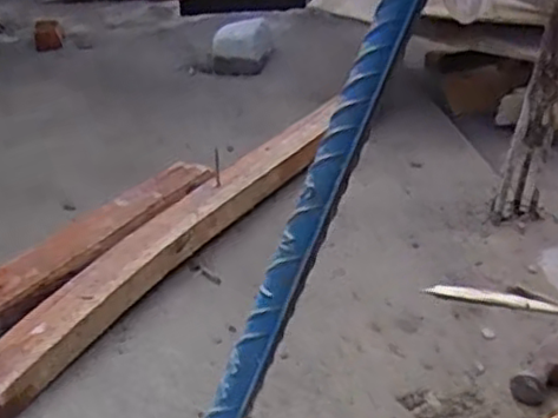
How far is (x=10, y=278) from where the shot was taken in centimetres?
81.8

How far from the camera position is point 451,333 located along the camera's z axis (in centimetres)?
80.1

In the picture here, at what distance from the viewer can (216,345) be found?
0.785 meters

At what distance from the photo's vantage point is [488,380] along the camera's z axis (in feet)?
2.403

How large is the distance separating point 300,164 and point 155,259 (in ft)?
1.056

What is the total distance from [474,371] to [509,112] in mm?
631

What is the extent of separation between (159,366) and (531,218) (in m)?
0.502

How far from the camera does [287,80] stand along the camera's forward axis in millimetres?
1518

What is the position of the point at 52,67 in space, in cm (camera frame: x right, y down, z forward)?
(-49.5, -30.9, 163.1)

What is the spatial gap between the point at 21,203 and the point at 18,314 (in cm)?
38.1

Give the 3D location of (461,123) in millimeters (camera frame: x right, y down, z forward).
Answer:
(305, -145, 1306)

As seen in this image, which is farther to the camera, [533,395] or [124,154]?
[124,154]

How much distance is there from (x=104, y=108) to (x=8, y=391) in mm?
801

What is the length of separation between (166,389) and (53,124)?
77.1 centimetres

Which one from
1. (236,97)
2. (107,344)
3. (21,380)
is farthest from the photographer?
(236,97)

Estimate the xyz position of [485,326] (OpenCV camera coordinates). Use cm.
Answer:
(21.1, 12.1, 80.6)

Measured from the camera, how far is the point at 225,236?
38.60 inches

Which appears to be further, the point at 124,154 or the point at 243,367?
the point at 124,154

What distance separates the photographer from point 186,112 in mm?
1393

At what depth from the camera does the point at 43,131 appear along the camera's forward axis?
52.67 inches

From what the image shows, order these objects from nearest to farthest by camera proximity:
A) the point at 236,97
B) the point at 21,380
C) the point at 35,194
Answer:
the point at 21,380
the point at 35,194
the point at 236,97

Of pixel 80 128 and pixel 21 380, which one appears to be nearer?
pixel 21 380

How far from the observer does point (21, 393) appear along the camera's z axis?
69.6cm
